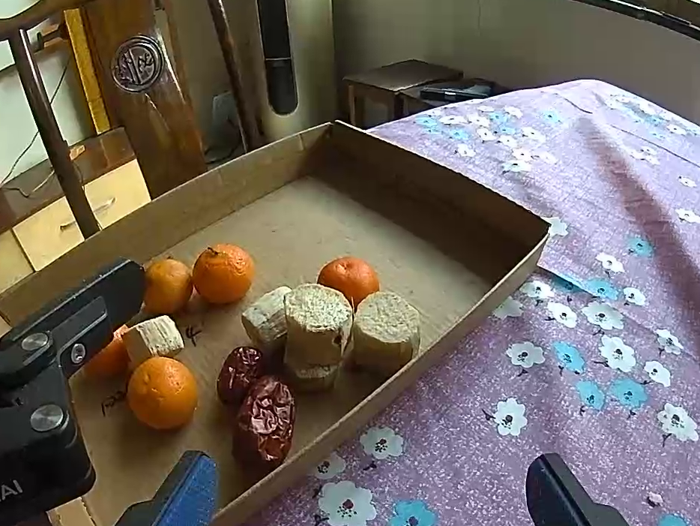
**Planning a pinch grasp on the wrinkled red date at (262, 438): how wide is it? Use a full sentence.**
Width-wise, the wrinkled red date at (262, 438) comes in at 1.0 in.

